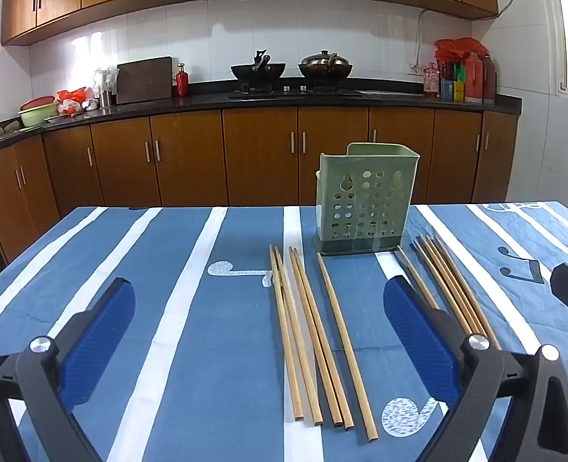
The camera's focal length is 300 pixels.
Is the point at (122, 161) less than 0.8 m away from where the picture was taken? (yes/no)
no
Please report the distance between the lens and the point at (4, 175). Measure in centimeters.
100.6 cm
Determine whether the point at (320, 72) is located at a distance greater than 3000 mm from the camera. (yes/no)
no
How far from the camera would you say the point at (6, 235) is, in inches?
41.0 in
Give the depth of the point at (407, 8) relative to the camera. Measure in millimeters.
1603 mm
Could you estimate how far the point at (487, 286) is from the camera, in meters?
0.331 m
